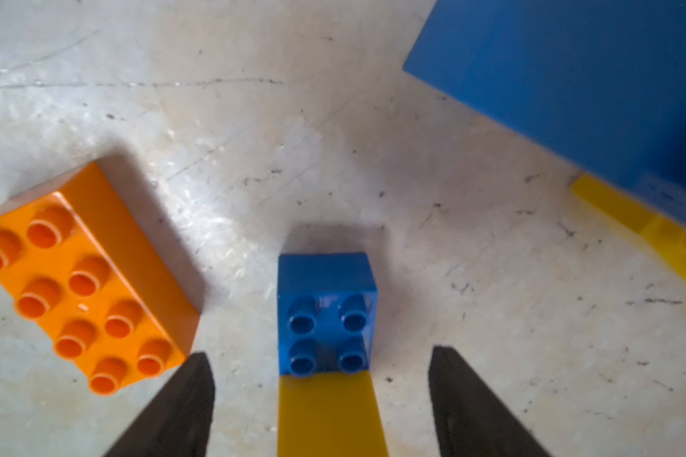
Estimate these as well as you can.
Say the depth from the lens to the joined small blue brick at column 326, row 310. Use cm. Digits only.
11.4

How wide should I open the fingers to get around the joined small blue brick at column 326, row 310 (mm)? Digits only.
31

